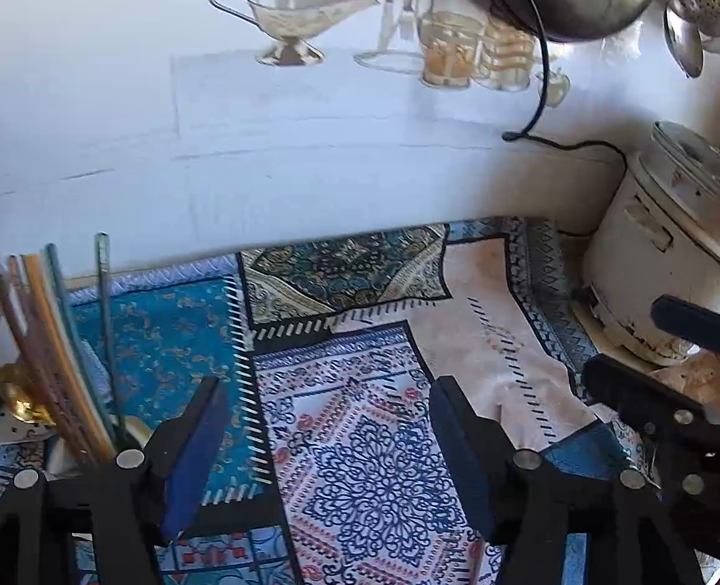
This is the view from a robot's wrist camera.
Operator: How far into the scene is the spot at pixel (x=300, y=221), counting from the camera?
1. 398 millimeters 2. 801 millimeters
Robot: 1
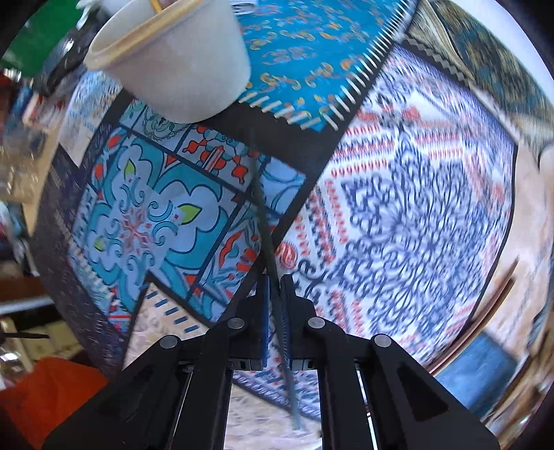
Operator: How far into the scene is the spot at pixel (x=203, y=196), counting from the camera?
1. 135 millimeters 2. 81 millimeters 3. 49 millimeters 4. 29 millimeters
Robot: 1
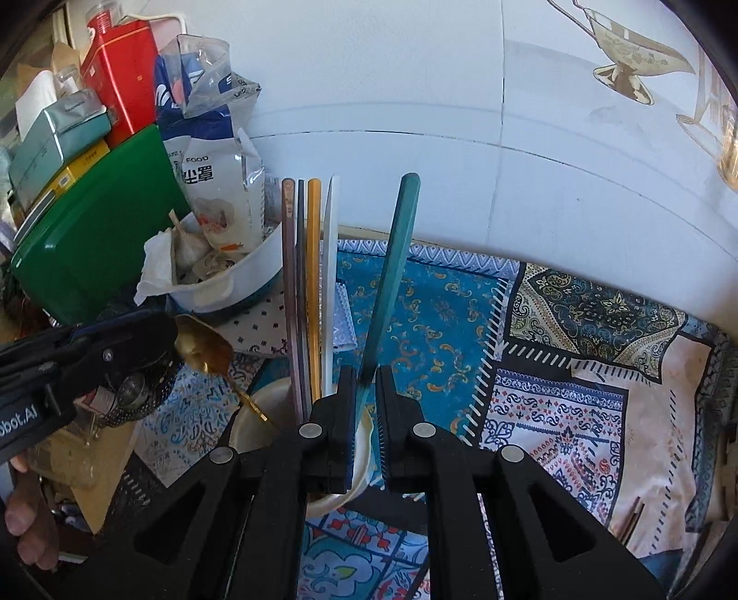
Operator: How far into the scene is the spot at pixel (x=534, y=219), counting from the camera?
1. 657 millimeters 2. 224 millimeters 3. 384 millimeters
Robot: 2
